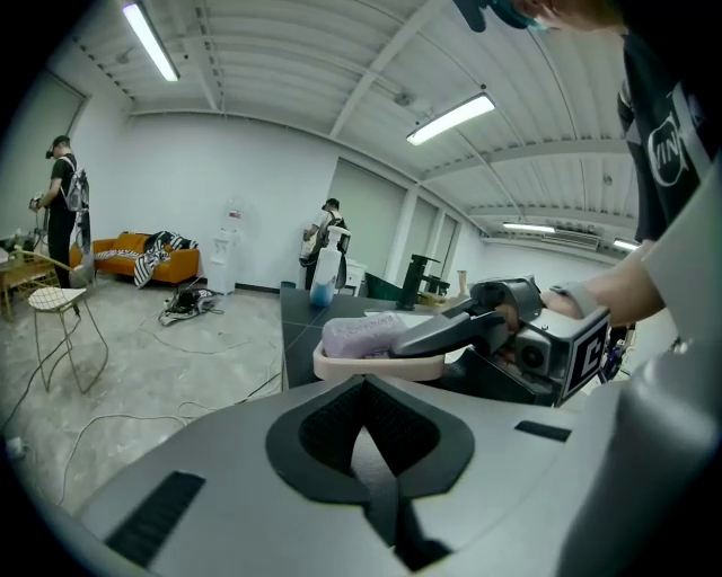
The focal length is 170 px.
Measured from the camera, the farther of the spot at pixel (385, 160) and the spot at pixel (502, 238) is the spot at pixel (502, 238).
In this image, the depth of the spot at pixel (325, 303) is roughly 37cm.
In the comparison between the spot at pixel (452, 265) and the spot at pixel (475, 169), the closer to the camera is the spot at pixel (475, 169).
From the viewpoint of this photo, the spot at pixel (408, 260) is 380cm away.
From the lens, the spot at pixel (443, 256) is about 420cm away.
